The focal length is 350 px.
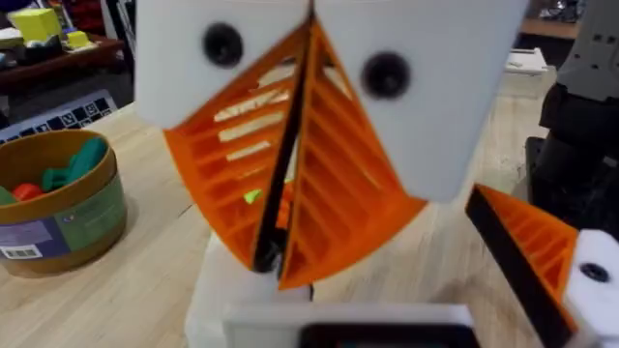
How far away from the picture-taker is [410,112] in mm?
69

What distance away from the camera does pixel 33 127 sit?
138.8 centimetres

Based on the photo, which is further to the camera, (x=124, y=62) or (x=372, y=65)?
(x=124, y=62)

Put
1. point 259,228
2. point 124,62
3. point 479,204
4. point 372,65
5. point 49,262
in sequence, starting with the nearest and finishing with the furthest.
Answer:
point 372,65
point 259,228
point 479,204
point 49,262
point 124,62

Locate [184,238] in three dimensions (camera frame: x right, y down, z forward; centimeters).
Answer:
(-13.8, 6.8, 39.7)

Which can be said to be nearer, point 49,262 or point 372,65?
point 372,65

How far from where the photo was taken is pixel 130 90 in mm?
3188

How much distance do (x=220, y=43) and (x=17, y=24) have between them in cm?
164.3

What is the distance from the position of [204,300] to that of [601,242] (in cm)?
16.5

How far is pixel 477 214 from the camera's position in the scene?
19.4 centimetres

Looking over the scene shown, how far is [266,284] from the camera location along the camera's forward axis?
0.113 meters

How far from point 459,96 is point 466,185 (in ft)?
1.424

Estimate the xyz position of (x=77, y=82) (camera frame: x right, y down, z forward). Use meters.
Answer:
(-2.219, -0.921, 3.417)

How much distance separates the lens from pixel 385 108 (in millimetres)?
69

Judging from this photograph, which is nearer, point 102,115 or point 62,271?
point 62,271

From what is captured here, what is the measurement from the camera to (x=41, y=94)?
125.74 inches

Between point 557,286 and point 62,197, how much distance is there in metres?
0.363

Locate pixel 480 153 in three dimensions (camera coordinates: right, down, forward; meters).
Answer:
(0.256, -0.036, 0.520)

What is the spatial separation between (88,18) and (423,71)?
13.349ft

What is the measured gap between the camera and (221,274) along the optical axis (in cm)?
13.6

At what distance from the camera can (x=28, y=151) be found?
394 mm

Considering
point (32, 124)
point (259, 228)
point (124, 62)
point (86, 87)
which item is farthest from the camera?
point (124, 62)

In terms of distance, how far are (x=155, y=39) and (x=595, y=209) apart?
48.2 cm
